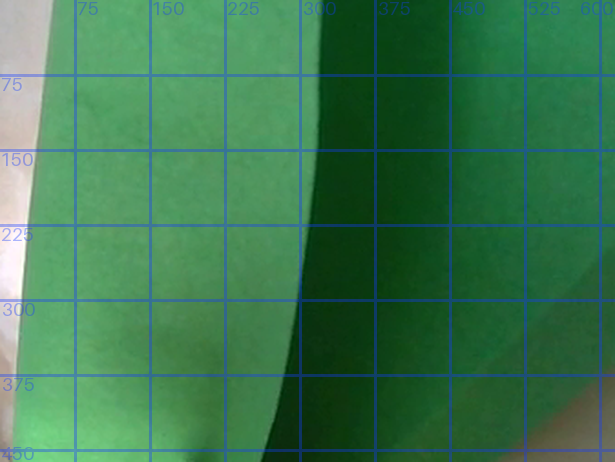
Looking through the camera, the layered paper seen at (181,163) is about eight centimetres away.
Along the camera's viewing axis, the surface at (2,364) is thirteen centimetres out.
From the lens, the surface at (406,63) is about six centimetres away.
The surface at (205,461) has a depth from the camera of nine centimetres.
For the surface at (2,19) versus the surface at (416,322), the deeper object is the surface at (2,19).
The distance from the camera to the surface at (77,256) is nine centimetres.
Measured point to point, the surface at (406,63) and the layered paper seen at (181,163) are three centimetres apart.
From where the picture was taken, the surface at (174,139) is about eight centimetres away.
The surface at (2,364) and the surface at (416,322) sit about nine centimetres from each other.
